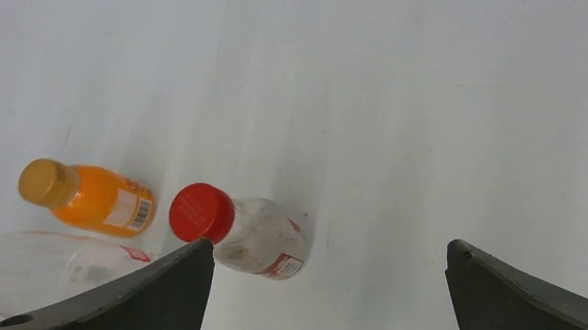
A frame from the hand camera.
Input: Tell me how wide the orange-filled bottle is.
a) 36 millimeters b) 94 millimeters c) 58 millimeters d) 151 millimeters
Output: c
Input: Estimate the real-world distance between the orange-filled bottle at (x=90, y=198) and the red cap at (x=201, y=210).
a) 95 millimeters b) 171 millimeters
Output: b
